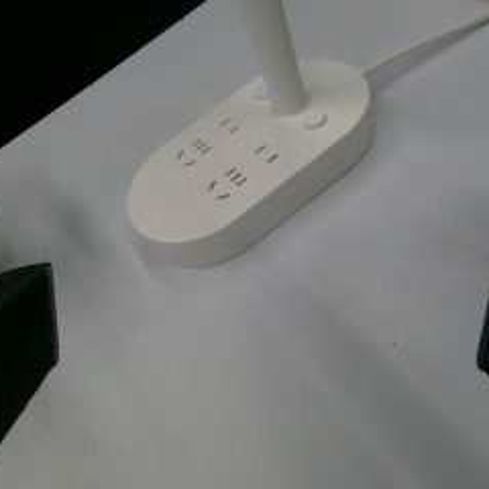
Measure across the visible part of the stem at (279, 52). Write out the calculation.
True size ≈ 2.1 cm
Edges: (258, 59), (293, 48)
Size in pixels = √((293 − 258)² + (59 − 48)²) = 37 px
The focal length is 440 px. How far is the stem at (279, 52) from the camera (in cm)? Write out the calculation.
Depth = focal length × true size ÷ size in pixels = 440 × 2.1 ÷ 37 = 25.0 cm
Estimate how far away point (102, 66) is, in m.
0.540
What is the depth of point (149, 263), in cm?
29.9
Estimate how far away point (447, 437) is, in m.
0.182
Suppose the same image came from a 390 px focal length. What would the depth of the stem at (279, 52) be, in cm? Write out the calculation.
Depth = focal length × true size ÷ size in pixels = 390 × 2.1 ÷ 37 = 22.1 cm
